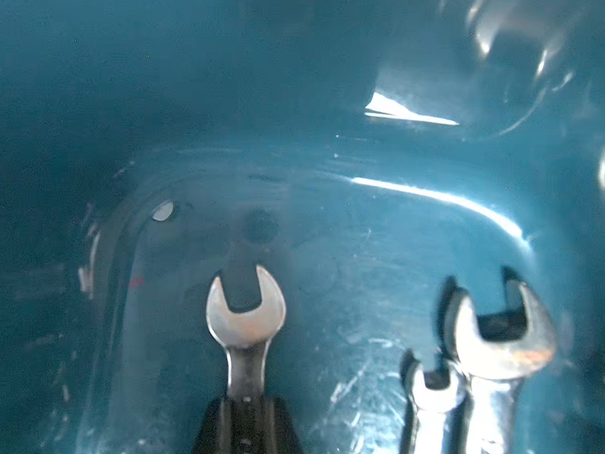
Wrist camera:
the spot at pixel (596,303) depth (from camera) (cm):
10
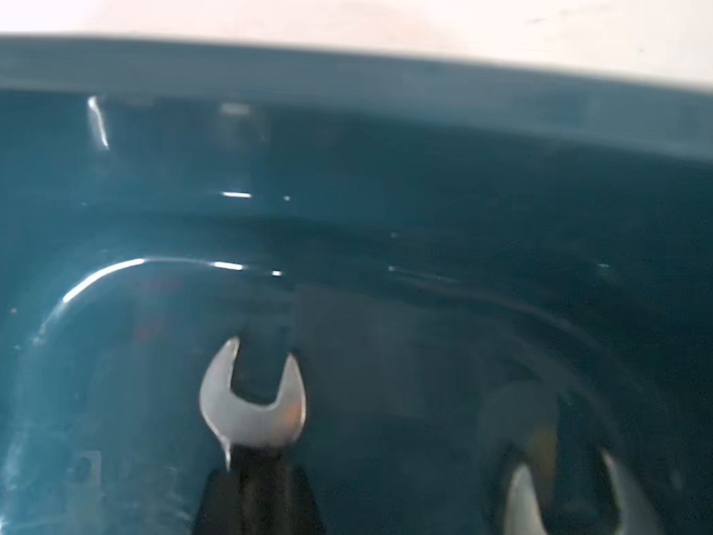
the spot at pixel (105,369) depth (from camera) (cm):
10
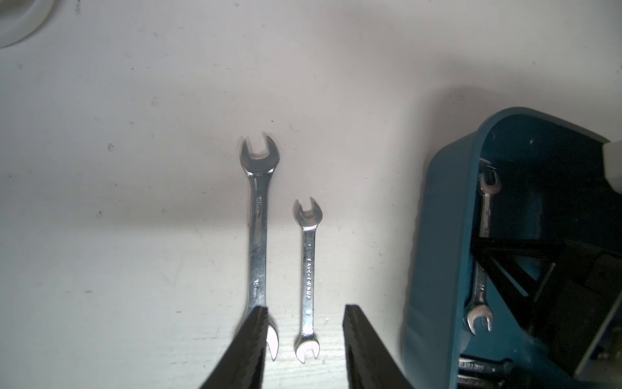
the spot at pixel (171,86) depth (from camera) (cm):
18
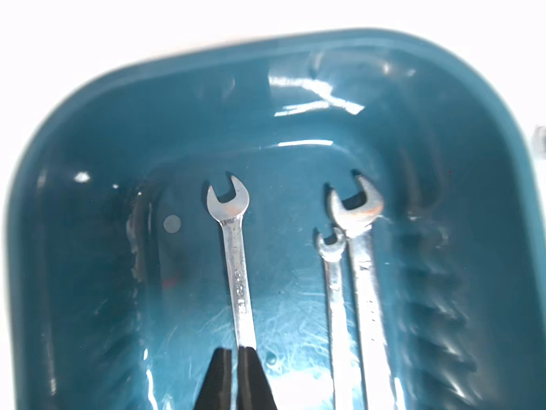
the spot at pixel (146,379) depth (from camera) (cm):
13
